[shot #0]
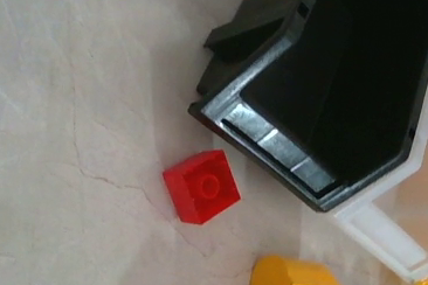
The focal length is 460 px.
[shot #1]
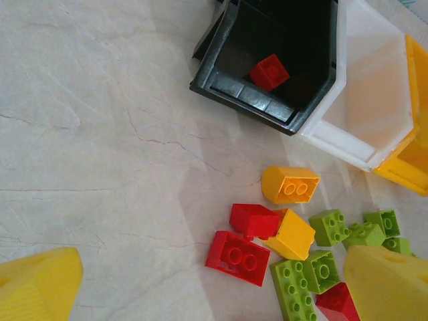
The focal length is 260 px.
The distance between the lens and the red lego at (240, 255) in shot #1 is 219 millimetres.
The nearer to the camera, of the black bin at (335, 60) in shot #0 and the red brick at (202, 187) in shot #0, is the red brick.
